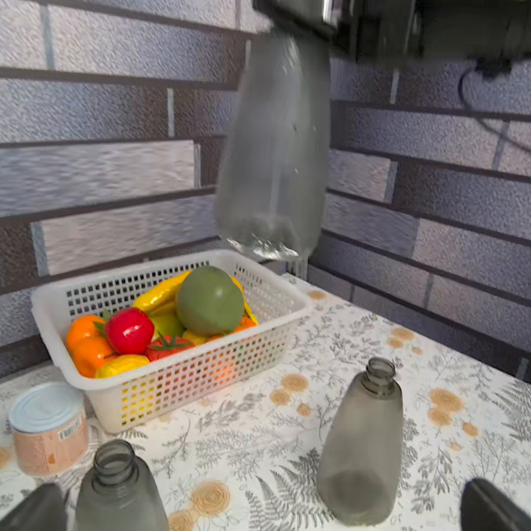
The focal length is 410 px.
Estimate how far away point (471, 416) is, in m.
0.557
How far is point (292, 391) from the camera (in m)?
0.587
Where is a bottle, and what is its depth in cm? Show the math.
Location: (357, 474)
Edges: (349, 524), (378, 358)
Apparent size = sqrt((378 - 349)^2 + (524 - 358)^2) = 169 px
True size: about 16.4 cm
Distance = focal length * true size / apparent size = 410 * 16.4 / 169 = 39.8 cm
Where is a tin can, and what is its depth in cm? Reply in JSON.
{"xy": [44, 416], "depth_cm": 43.2}
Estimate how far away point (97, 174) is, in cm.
63.0
